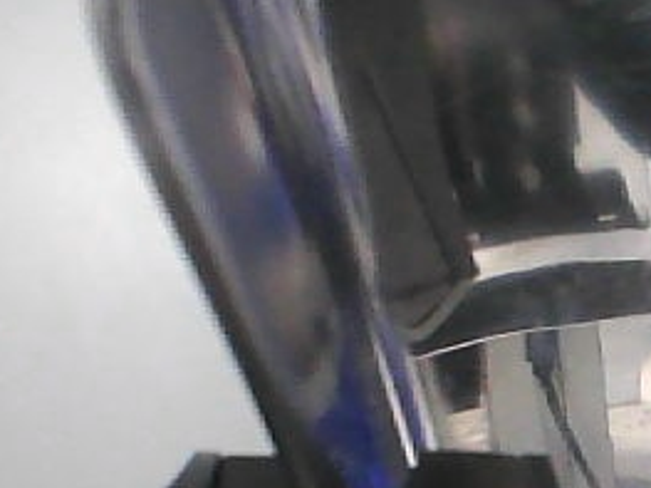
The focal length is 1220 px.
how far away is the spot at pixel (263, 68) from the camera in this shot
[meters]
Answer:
0.157 m.
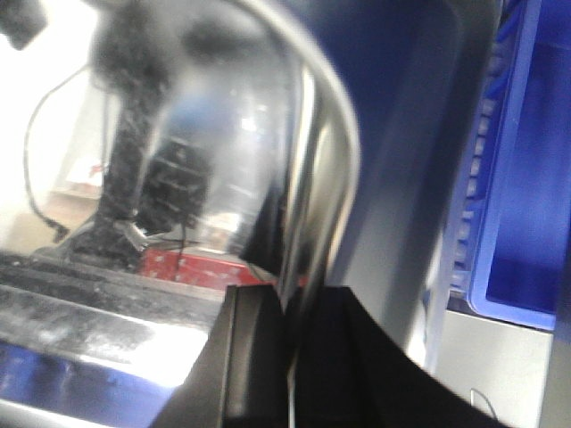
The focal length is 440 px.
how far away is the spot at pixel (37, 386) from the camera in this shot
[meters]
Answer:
0.201 m.
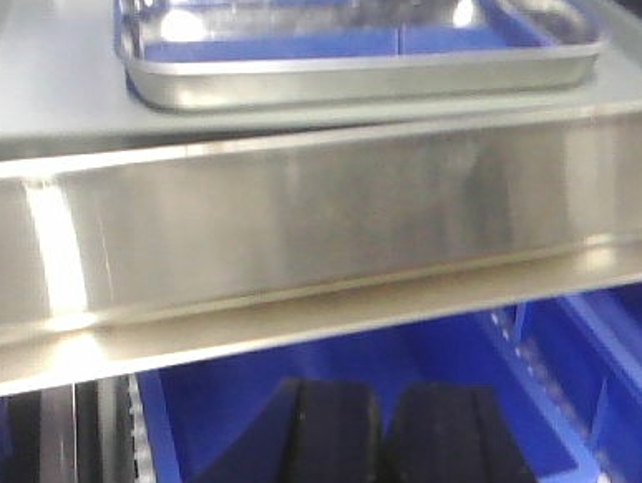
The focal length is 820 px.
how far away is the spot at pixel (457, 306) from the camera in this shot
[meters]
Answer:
0.385 m.
